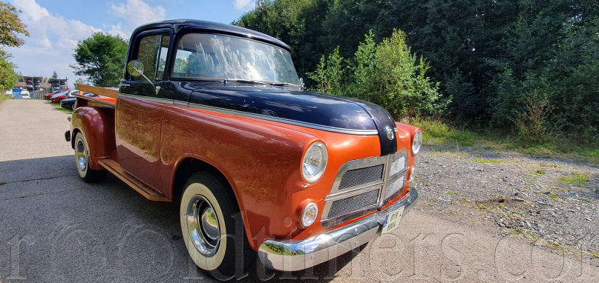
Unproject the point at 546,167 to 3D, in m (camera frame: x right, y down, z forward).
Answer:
(4.73, 0.50, 6.47)

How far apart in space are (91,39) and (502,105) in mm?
46101

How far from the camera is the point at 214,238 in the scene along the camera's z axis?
8.23 ft

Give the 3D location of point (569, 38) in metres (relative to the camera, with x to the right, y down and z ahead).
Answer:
(9.04, -3.46, 11.42)

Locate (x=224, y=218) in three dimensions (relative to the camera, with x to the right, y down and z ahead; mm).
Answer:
(-536, 547, 2188)

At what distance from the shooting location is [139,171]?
3.31 metres

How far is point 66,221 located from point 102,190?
3.70 feet

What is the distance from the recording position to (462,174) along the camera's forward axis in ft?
19.0

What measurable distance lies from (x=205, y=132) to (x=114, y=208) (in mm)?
2213

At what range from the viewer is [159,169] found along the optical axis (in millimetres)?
2927

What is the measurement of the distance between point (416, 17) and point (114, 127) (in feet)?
55.5

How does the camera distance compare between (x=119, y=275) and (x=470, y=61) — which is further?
(x=470, y=61)

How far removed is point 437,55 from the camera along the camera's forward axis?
51.8 feet

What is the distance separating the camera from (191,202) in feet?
8.37

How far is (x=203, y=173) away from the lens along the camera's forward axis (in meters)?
2.39

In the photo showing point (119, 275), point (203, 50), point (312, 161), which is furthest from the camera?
point (203, 50)

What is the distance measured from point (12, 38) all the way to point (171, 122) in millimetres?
25458

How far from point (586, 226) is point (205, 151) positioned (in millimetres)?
4186

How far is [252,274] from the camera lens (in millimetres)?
2583

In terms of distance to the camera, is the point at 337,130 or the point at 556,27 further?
the point at 556,27

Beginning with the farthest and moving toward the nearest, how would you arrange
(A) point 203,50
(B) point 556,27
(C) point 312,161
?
(B) point 556,27 → (A) point 203,50 → (C) point 312,161

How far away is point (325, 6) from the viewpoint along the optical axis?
29231mm

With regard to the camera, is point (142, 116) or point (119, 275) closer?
point (119, 275)
